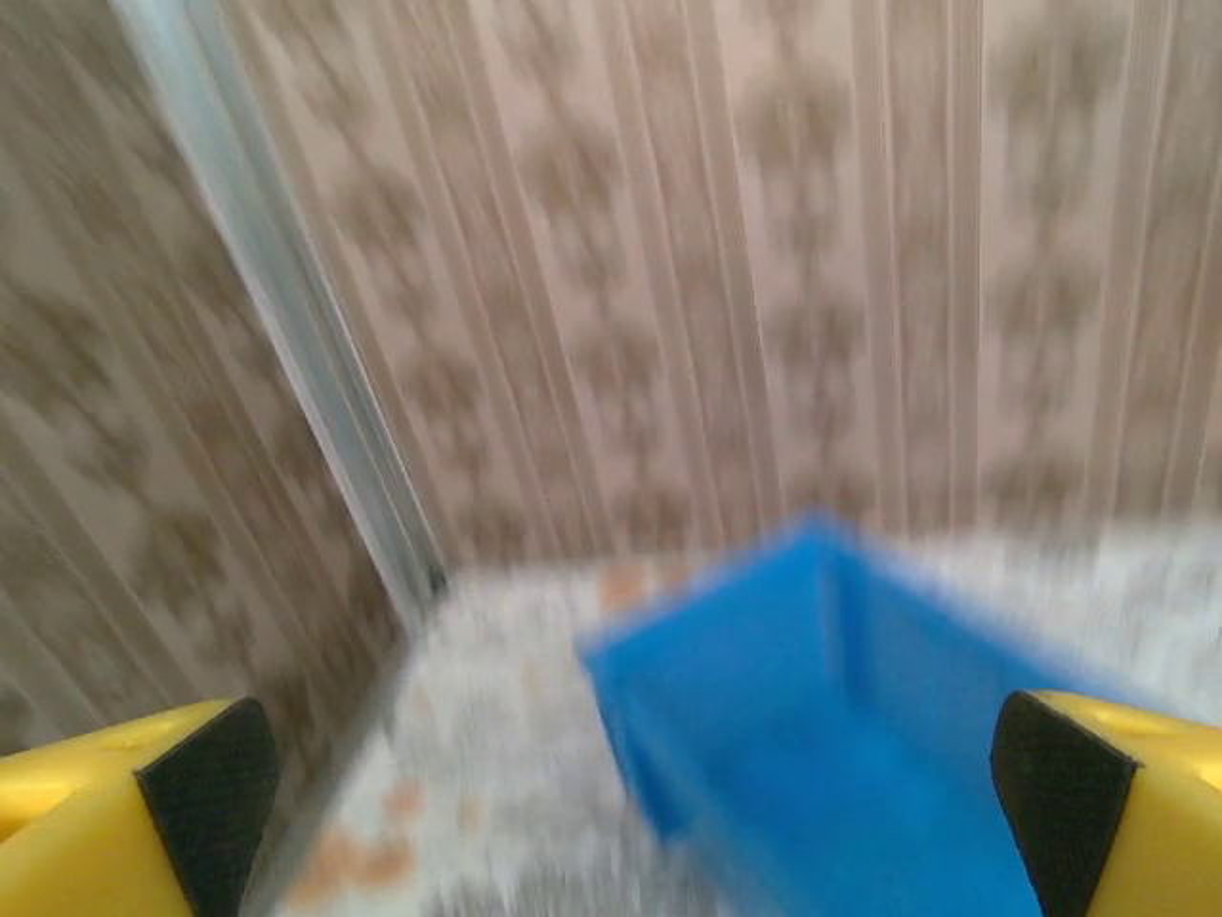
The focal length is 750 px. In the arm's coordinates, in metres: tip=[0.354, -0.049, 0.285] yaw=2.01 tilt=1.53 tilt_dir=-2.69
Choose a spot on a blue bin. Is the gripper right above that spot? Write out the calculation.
Blue bin: at (799, 707)
Spot straight below the gripper: below the image
Offset right in the image ≈ 0.046 m
Offset up in the image ≈ 0.248 m
Image right, in the arm's axes = (cos(yaw), sin(yaw)) = (cos(2.01), sin(2.01)) = (-0.425, 0.905)
Image up, in the arm's axes = (-sin(yaw), cos(yaw)) = (-0.905, -0.425)
Move = offset right × image right + offset up × image up = 0.046 × (-0.425, 0.905) + 0.248 × (-0.905, -0.425) = (-0.244, -0.064) m
Target = tip + move = (0.354, -0.049) + (-0.244, -0.064) = (0.110, -0.113) m
Length of the move = √((-0.244)² + (-0.064)²) = 0.252 m
Lined up (within 0.02 m)? 0.252 ≥ 0.02, so no
